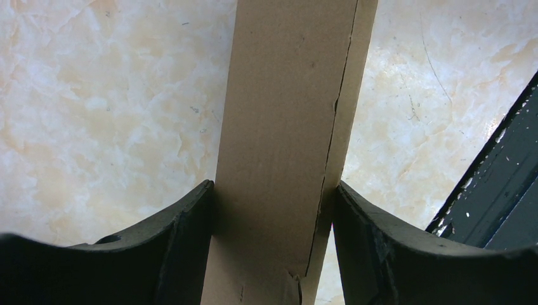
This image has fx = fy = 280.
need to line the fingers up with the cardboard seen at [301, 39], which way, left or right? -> right
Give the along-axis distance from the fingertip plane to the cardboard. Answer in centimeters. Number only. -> 1.8
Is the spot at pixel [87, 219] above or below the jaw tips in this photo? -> below
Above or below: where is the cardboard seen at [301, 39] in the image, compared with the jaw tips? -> above
